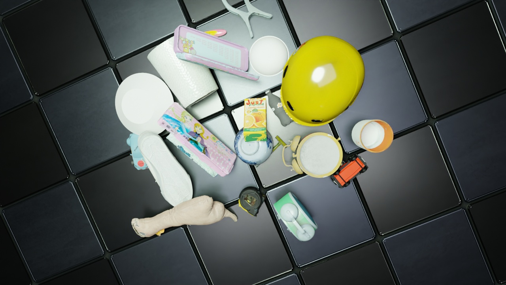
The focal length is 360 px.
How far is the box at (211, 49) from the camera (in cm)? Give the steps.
Edges: (173, 48), (259, 77)
Real size ≈ 22.7 cm
Size in the image = sqrt((259 - 173)^2 + (77 - 48)^2) = 91 px
Depth = focal length * real size / size in the image = 360 * 22.7 / 91 = 89.8 cm
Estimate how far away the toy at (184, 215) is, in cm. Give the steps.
Edges: (132, 227), (228, 209)
Real size ≈ 27.3 cm
Size in the image = sqrt((228 - 132)^2 + (227 - 209)^2) = 98 px
Depth = focal length * real size / size in the image = 360 * 27.3 / 98 = 100.3 cm
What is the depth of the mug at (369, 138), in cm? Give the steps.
Edges: (351, 135), (393, 135)
Real size ≈ 11.0 cm
Size in the image = 393 - 351 = 42 px
Depth = focal length * real size / size in the image = 360 * 11.0 / 42 = 94.3 cm
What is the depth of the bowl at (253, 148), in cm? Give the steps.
Edges: (234, 146), (273, 146)
Real size ≈ 10.7 cm
Size in the image = 273 - 234 = 39 px
Depth = focal length * real size / size in the image = 360 * 10.7 / 39 = 98.8 cm
